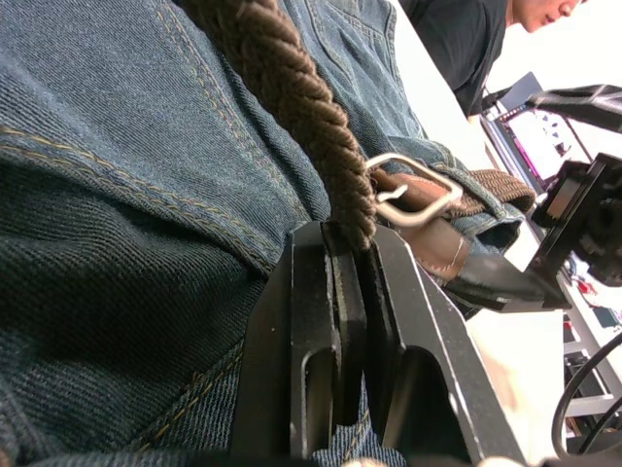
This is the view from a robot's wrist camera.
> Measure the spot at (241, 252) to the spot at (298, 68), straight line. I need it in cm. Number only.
5.6
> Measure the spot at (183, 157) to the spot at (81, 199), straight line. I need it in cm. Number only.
3.7
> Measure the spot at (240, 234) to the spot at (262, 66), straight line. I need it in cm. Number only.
5.6
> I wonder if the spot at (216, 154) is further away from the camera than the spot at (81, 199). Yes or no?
yes
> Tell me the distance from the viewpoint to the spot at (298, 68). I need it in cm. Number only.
6.2
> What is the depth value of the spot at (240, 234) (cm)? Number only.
10.8
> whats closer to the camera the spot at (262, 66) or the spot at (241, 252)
spot at (262, 66)
